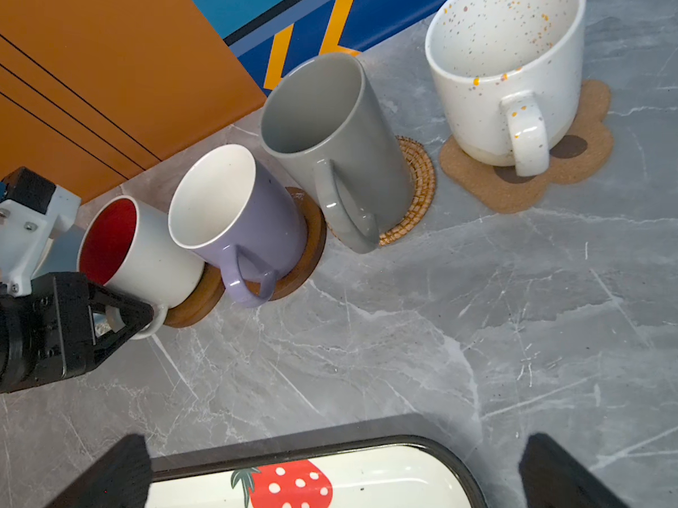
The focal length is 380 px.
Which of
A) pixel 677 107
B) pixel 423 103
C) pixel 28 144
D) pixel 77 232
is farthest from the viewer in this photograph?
pixel 28 144

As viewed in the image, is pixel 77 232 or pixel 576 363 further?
pixel 77 232

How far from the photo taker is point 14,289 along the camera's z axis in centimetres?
28.4

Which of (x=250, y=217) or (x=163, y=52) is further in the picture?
(x=163, y=52)

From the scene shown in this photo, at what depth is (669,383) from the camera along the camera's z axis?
0.677 ft

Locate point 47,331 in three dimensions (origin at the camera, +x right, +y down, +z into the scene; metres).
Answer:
(-0.194, 0.048, 0.258)

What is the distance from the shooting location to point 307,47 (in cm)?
45.8

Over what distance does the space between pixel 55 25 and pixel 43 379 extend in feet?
1.191

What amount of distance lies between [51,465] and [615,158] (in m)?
0.572

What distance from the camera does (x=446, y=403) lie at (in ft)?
0.829

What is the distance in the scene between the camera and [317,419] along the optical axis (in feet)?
0.951

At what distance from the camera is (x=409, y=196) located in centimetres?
30.9

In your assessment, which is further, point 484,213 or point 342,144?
point 484,213

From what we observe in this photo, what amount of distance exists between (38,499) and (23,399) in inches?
5.14

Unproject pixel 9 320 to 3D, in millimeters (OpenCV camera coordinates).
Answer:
(-211, 40, 247)

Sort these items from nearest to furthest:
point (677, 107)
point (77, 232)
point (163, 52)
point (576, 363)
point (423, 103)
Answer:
1. point (576, 363)
2. point (677, 107)
3. point (423, 103)
4. point (77, 232)
5. point (163, 52)

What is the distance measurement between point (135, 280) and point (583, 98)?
38.5 centimetres

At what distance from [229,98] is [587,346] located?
0.475 metres

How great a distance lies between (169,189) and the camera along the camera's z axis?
1.664 feet

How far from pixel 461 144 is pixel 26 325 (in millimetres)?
321

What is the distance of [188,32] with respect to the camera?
16.85 inches

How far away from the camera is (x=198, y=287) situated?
389mm

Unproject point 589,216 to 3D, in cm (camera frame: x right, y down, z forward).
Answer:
(16.9, -2.4, 25.6)
